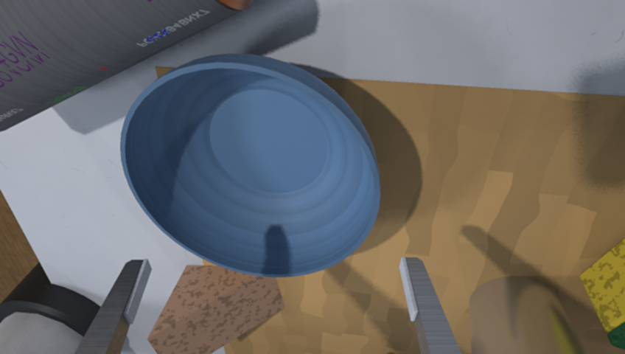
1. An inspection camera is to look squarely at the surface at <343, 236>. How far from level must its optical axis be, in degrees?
14
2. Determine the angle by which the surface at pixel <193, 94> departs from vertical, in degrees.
51
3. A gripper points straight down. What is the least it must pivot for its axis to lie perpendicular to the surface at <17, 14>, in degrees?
5
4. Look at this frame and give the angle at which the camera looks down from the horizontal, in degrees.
52
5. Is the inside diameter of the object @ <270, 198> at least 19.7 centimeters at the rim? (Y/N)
N.
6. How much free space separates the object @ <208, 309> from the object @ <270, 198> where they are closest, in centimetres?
4.6
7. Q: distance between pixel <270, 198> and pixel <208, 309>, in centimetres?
8.2
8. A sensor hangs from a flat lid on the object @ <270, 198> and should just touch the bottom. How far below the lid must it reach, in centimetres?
3.3
